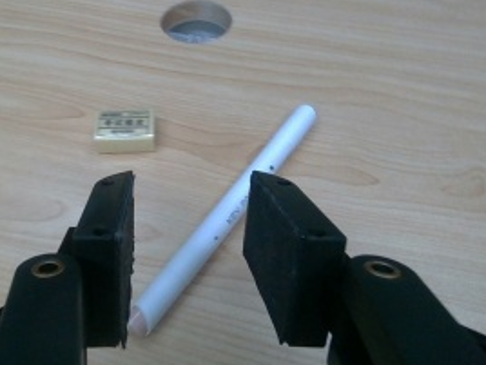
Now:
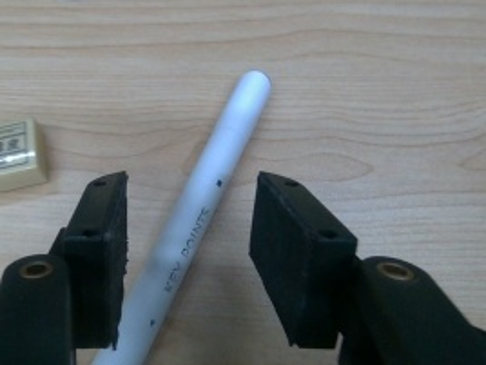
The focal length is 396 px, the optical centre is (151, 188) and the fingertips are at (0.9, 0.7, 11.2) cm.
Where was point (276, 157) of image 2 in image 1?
[312, 163]
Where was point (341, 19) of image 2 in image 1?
[375, 84]
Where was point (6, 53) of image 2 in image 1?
[135, 68]
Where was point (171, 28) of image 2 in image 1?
[252, 71]
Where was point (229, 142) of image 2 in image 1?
[280, 148]
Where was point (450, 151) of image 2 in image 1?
[436, 180]
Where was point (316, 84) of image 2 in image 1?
[348, 123]
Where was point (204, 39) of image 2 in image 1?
[274, 81]
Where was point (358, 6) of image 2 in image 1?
[388, 78]
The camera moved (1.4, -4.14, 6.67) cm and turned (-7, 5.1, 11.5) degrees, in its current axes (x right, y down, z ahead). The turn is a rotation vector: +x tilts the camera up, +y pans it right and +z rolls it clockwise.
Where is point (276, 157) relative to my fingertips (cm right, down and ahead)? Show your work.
Same point in image 1: (312, 163)
Lens distortion: small
Corrected for the turn = (312, 163) rotated by (7, -5.1, -11.5) degrees = (262, 88)
Parallax in y = 88 - 157 = -69 px
Pixels from centre = 88 - 188 = -100 px
Depth = (focal length * move down - pixels from centre * move ahead) / parallax = (396 * (-4.14) - (-100) * 6.67) / (-69) = (-1639.44 - (-667)) / (-69) = -972.44 / (-69) = 14.1 cm
Right of the camera = (x - centre x) * depth / focal length = (276 - 151) * 14.1 / 396 = 4.5 cm
Down from the camera = (y - centre y) * depth / focal length = (157 - 188) * 14.1 / 396 = -1.1 cm
Offset = (right, down, depth) - fingertips = (4.5, -1.1, 14.1) - (0.9, 0.7, 11.2) = (3.6, -1.8, 2.9) cm
Between the fingers? no
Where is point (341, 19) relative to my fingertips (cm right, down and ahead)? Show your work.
Same point in image 1: (375, 84)
Lens distortion: small
Corrected for the turn = (375, 84) rotated by (7, -5.1, -11.5) degrees = (310, -4)
Parallax in x = 310 - 341 = -31 px
Pixels from centre = 310 - 151 = 159 px
Depth = (focal length * move right - pixels from centre * move ahead) / parallax = (396 * 1.4 - 159 * 6.67) / (-31) = (554.4 - 1060.53) / (-31) = -506.13 / (-31) = 16.3 cm
Right of the camera = (x - centre x) * depth / focal length = (341 - 151) * 16.3 / 396 = 7.8 cm
Down from the camera = (y - centre y) * depth / focal length = (19 - 188) * 16.3 / 396 = -7.0 cm
Offset = (right, down, depth) - fingertips = (7.8, -7.0, 16.3) - (0.9, 0.7, 11.2) = (6.9, -7.7, 5.1) cm
Between the fingers? no
